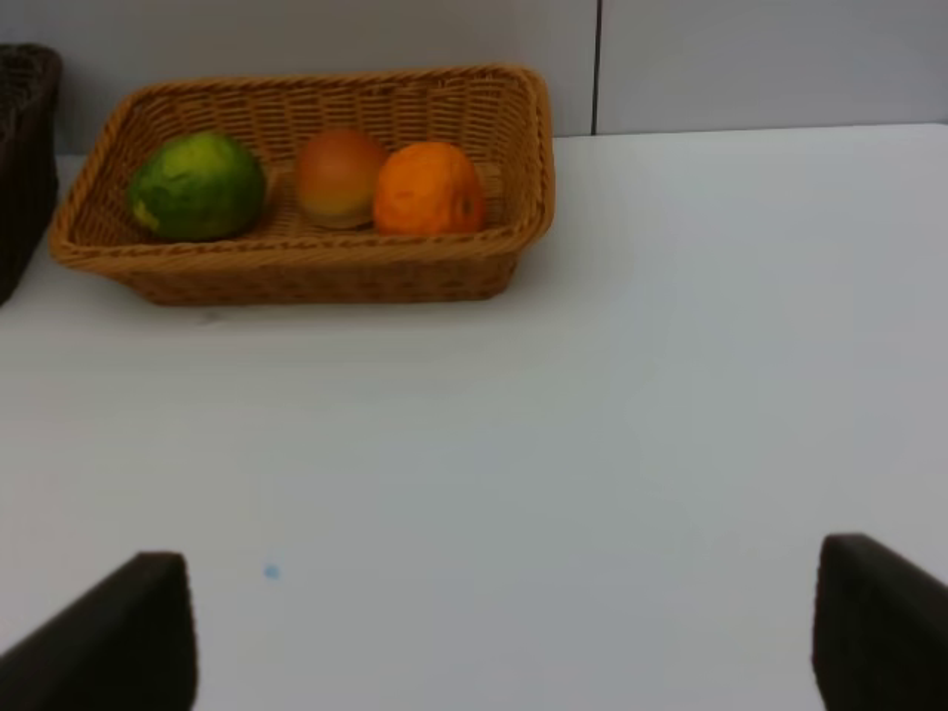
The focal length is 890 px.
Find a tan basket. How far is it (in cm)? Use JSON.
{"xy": [295, 274], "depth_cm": 54.2}
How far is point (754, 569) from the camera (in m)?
0.429
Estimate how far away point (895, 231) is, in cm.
60.5
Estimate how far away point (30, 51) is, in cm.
63.0
